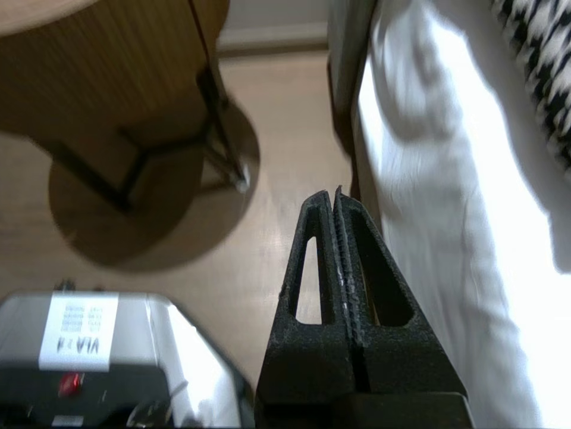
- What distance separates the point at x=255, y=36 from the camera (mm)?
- 996 mm
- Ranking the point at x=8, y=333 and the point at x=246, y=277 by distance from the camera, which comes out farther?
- the point at x=246, y=277
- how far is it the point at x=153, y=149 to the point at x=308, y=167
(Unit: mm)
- 375 mm
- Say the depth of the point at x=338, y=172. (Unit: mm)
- 884 mm
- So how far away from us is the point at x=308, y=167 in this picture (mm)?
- 890 mm
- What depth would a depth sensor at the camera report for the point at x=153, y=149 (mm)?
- 921 mm
